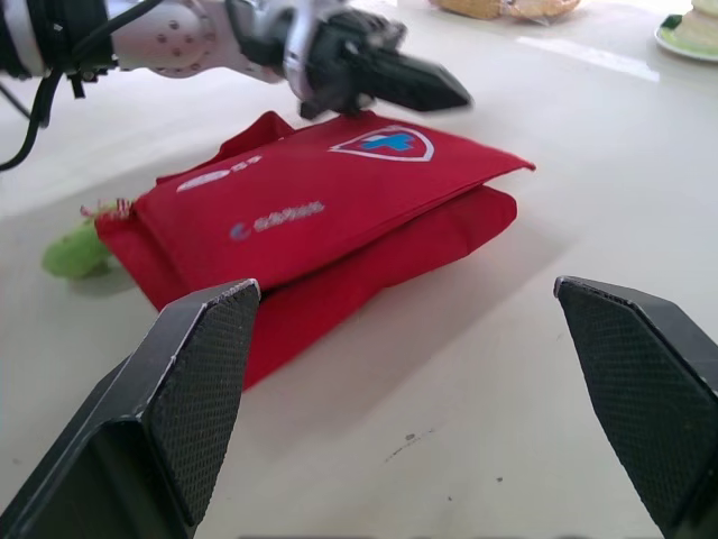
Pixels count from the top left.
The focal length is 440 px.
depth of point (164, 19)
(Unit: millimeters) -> About 282 millimeters
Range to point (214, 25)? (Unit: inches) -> About 12 inches
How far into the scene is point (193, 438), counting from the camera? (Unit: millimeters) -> About 67 millimeters
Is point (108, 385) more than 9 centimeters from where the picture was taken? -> No
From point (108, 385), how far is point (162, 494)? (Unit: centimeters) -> About 2 centimeters
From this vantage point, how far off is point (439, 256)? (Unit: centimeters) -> About 22 centimeters
